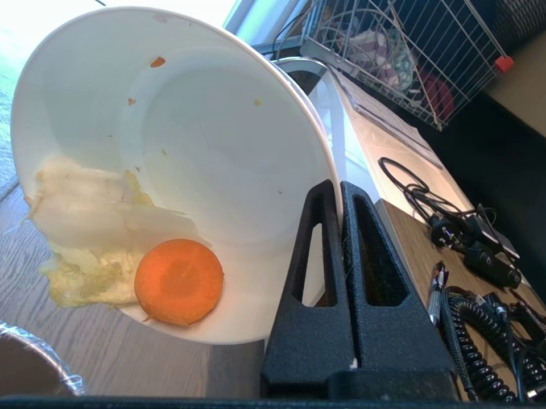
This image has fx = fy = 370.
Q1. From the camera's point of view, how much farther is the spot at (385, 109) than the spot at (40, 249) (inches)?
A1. 6.9 in.

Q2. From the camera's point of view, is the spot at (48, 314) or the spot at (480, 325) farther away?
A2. The spot at (48, 314).

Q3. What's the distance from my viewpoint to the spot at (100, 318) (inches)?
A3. 26.0 in.

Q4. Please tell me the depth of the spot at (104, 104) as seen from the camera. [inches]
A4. 7.0 in.

